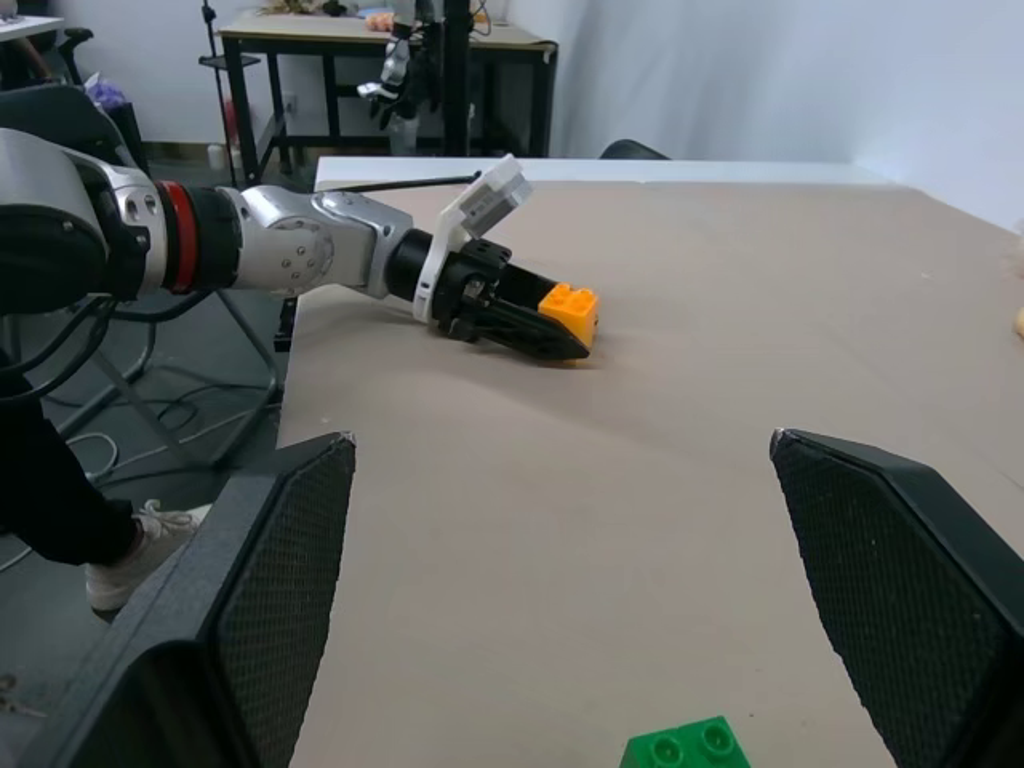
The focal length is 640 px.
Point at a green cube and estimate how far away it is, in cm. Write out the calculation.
Position in the image: (698, 744)
Edge pixels: (628, 742), (738, 742)
Span in the image = 738 - 628 = 110 px
Actual span ≈ 2.9 cm
Depth = focal length · actual span / span in the image = 640 · 2.9 / 110 = 16.9 cm
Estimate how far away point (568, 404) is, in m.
0.370
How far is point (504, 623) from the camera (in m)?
0.242
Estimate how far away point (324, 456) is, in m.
0.085
